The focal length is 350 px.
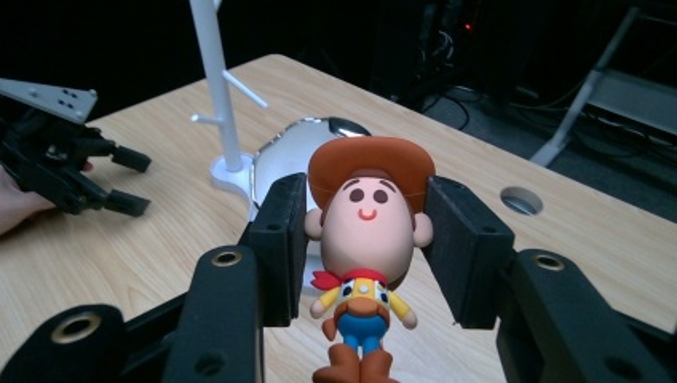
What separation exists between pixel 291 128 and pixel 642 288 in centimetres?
37.6

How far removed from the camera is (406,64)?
1.571 metres

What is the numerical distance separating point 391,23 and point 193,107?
1.189 metres

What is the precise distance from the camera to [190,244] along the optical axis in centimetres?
36.1

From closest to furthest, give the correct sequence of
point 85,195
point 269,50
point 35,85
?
1. point 35,85
2. point 85,195
3. point 269,50

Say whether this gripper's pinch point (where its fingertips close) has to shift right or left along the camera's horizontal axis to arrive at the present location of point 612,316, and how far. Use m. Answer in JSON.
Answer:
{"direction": "right", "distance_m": 0.034}

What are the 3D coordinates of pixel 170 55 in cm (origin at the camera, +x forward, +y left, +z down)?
(99.2, 48.2, -39.2)

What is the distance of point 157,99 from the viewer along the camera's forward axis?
57.4cm

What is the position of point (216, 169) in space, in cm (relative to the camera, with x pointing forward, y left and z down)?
(42.7, 14.9, -2.6)

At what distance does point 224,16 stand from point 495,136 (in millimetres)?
1269

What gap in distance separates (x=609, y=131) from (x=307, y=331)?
2031mm

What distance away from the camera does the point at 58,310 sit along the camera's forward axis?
1.001 feet

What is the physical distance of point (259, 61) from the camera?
0.690m

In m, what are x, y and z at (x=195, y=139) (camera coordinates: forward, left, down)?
(0.496, 0.204, -0.074)

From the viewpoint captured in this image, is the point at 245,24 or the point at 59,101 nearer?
the point at 59,101

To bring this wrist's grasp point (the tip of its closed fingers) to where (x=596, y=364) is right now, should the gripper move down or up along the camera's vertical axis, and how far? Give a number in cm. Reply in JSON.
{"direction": "down", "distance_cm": 1.7}

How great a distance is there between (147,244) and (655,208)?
174.2cm

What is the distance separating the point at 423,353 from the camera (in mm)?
285

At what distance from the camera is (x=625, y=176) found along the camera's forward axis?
147.9 cm

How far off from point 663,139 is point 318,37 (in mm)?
1723

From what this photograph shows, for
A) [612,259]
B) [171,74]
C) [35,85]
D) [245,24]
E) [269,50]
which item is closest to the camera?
[35,85]

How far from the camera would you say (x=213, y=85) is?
0.350 meters

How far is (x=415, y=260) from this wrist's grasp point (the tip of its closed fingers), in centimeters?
25.8

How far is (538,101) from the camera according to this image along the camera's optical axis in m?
1.866

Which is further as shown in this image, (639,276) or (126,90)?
(126,90)

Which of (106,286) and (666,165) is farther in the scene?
(666,165)

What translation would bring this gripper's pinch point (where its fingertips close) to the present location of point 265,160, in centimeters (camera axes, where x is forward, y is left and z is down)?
(22.6, 7.9, -3.7)
